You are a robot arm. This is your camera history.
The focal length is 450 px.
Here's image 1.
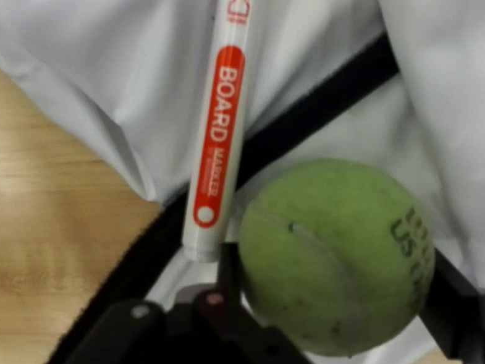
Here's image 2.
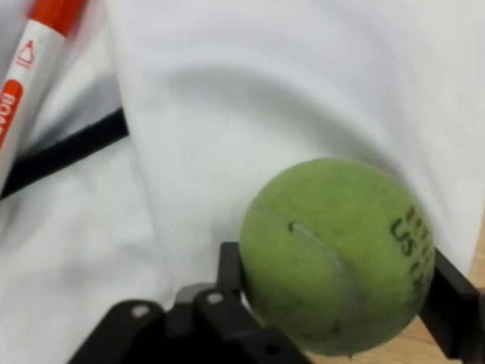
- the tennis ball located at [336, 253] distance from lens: 5 inches
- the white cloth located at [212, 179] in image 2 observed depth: 8 inches
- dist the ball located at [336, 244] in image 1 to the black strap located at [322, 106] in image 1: 2 inches
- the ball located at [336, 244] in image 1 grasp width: 2 inches
